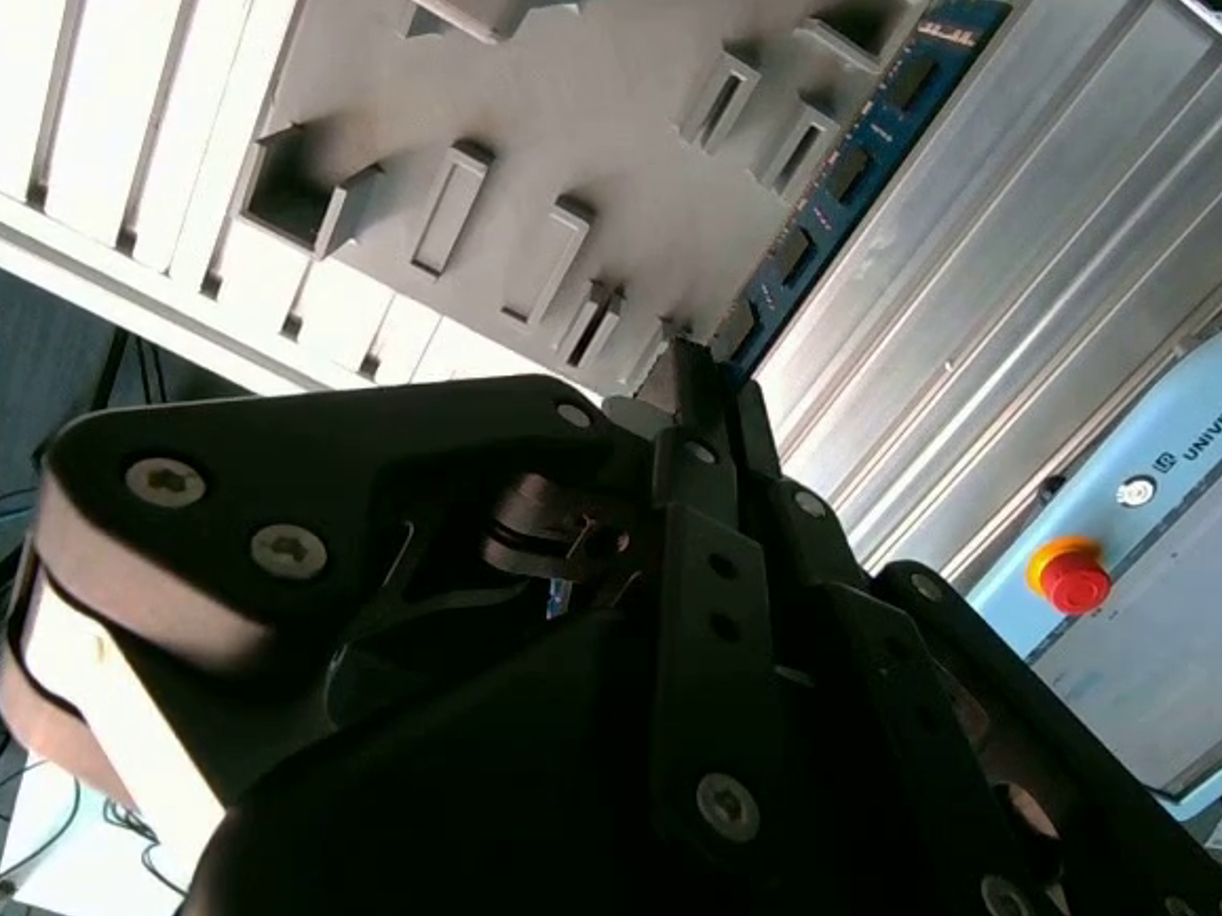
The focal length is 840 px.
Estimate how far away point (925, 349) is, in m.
0.390
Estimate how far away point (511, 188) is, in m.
0.351
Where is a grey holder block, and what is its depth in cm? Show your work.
Position in the image: (729, 83)
Opposite edges: (694, 143), (742, 58)
Size in the image = √((742 − 694)² + (143 − 58)²) = 98 px
Physical size ≈ 3.8 cm
Depth = focal length × physical size / size in the image = 840 × 3.8 / 98 = 32.6 cm
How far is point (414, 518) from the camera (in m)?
0.101
